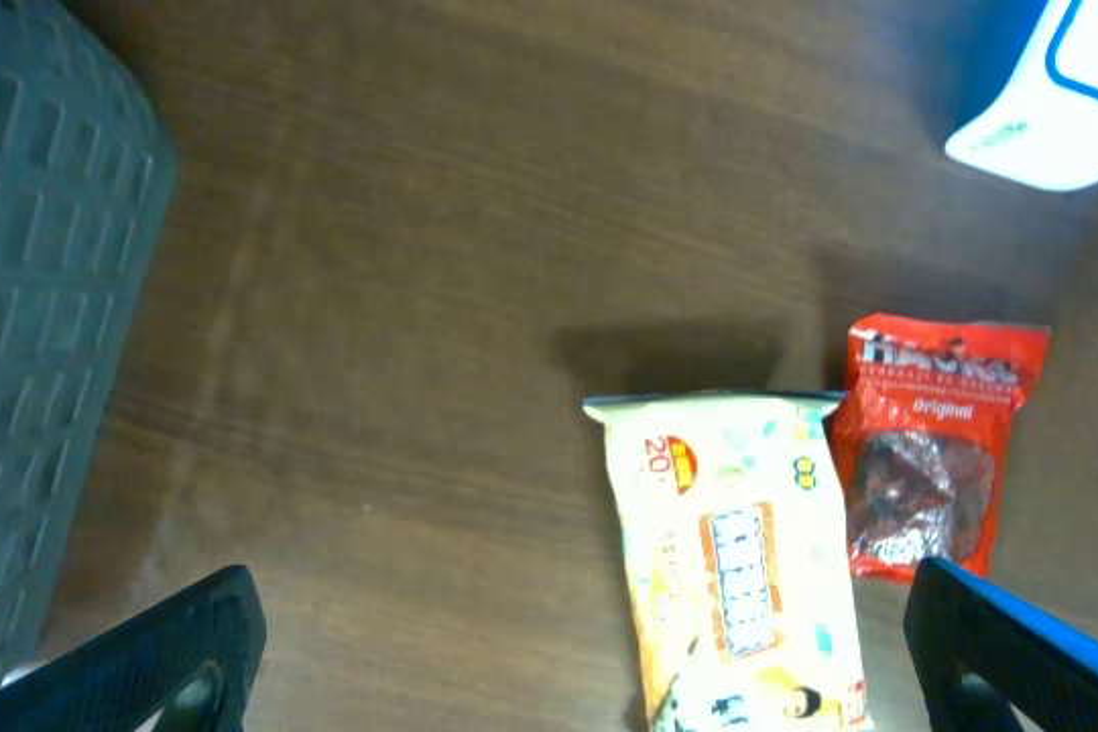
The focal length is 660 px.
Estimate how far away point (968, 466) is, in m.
0.36
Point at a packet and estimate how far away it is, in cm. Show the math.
Pixel: (720, 468)
Endpoints: (629, 573), (844, 552)
Apparent size = √((844 - 629)² + (573 - 552)²) = 216 px
Physical size ≈ 11.4 cm
Distance = focal length · physical size / apparent size = 660 · 11.4 / 216 = 34.8 cm
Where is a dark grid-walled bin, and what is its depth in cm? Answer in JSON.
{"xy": [55, 161], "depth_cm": 23.9}
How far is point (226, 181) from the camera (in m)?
0.35
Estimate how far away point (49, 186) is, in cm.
23.9
